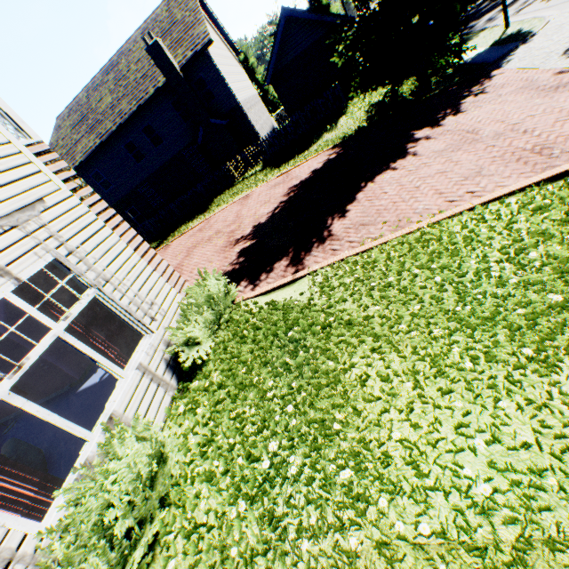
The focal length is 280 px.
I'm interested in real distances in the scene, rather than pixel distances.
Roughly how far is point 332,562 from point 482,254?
4448 millimetres

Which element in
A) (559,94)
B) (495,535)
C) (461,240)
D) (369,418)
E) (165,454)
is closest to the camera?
(495,535)

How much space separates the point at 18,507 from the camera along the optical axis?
120 inches

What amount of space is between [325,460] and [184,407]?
248 centimetres

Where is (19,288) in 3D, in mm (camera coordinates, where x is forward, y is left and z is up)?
(3943, 3678, -55)

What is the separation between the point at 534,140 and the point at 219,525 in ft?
29.6

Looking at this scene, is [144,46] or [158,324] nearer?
[158,324]

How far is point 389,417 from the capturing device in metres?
3.18

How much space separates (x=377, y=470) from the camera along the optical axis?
278cm

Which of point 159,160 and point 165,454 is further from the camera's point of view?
point 159,160

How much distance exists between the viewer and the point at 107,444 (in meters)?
3.54

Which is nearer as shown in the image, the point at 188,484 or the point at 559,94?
the point at 188,484

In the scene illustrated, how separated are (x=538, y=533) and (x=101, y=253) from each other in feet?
20.5

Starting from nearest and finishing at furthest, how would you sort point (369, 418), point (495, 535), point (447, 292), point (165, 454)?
1. point (495, 535)
2. point (369, 418)
3. point (165, 454)
4. point (447, 292)

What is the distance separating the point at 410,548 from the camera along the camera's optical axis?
2.29m

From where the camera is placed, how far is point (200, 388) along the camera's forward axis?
15.2 ft

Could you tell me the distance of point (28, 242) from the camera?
13.0ft

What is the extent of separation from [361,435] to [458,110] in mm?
11562

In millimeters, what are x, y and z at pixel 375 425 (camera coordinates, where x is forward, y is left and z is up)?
(3162, -1013, -1566)

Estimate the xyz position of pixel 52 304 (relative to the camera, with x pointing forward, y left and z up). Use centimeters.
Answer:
(421, 344, -30)

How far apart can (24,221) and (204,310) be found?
3.05 m

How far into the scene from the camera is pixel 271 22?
3616cm

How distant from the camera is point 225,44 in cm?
2364
